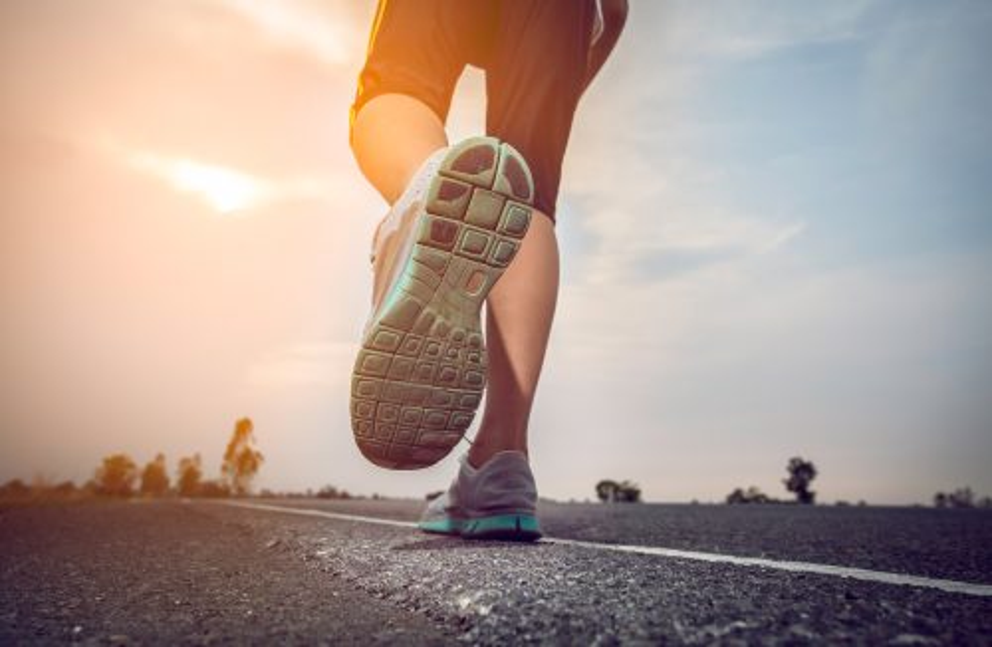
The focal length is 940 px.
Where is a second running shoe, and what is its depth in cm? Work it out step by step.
Pixel: (435, 300)
Edge pixels: (387, 467), (483, 137)
Apparent size = √((483 - 387)² + (467 - 137)²) = 344 px
Real size ≈ 25.5 cm
Distance from the camera = focal length · real size / apparent size = 940 · 25.5 / 344 = 69.7 cm
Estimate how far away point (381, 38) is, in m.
0.788
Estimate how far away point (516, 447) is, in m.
0.779
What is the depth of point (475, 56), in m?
0.846
